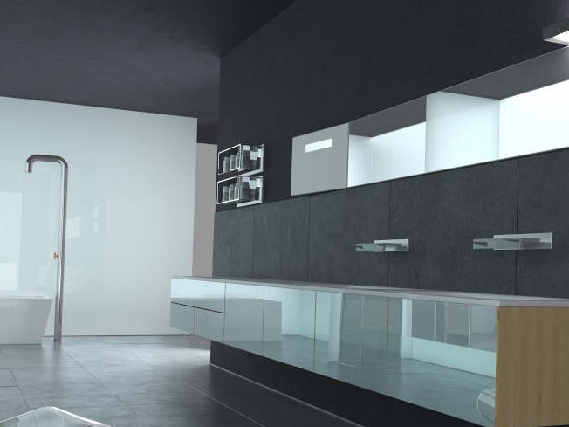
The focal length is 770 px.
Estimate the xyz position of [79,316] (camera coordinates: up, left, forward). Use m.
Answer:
(-1.68, 3.33, 12.63)

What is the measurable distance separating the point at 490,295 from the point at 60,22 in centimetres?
604

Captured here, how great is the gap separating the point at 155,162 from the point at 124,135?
2.24 feet

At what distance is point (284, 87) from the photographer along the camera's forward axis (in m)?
7.71

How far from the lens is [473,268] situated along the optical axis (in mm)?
4681

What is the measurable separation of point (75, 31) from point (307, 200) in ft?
12.1

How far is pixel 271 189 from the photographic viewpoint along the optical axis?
789 cm

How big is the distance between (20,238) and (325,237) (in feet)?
24.0

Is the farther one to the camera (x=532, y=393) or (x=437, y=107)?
(x=437, y=107)

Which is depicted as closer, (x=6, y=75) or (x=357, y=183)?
(x=357, y=183)

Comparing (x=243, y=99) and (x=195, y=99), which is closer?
(x=243, y=99)

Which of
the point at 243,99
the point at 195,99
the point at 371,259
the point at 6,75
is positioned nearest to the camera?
the point at 371,259

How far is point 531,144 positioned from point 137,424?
3483mm

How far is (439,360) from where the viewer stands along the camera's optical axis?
3.70 m

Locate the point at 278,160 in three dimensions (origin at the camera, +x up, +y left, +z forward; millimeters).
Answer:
(530, 55, 7755)

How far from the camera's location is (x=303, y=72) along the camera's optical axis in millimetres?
7310

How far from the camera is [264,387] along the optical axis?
7725mm

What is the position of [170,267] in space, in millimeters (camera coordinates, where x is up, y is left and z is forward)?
(-927, 1945, 13256)

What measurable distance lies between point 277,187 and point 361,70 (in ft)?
6.23

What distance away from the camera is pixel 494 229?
452 cm

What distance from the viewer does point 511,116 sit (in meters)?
4.41

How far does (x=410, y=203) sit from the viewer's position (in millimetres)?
5389

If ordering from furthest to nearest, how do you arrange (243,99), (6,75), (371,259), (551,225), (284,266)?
(6,75)
(243,99)
(284,266)
(371,259)
(551,225)
